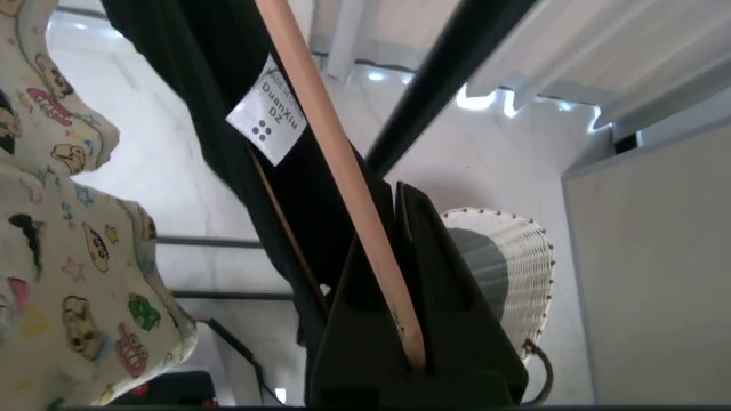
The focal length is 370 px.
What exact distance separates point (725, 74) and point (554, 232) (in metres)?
0.661

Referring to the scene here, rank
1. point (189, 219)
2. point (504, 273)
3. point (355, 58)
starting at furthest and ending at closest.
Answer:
point (355, 58) > point (189, 219) > point (504, 273)

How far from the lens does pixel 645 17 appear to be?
100.9 cm

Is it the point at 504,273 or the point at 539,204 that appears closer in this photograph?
the point at 504,273

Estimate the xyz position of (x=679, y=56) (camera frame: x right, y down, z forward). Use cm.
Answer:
(99.6, -47.1, 114.6)

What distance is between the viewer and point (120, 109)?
1079 millimetres

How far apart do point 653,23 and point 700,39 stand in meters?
0.183

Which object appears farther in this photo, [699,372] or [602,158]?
[602,158]

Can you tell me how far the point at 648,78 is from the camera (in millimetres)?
1253

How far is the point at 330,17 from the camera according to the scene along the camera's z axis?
3.445 ft

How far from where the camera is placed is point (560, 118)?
4.591ft

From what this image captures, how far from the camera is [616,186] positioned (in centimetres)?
115.3

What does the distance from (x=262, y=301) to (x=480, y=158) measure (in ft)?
2.825

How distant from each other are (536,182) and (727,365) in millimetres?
695

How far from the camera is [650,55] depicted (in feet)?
3.817

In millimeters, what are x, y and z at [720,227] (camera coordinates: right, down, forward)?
(878, 55, 893)

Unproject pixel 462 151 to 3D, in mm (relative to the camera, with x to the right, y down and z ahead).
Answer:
(344, -190, 1284)

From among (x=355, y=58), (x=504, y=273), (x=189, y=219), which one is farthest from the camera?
(x=355, y=58)

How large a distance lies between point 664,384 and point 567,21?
1.029 m

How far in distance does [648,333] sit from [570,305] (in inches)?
9.05

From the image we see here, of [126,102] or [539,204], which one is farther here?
[539,204]

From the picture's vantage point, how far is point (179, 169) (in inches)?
42.50

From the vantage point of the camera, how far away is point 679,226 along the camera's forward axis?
3.204 ft
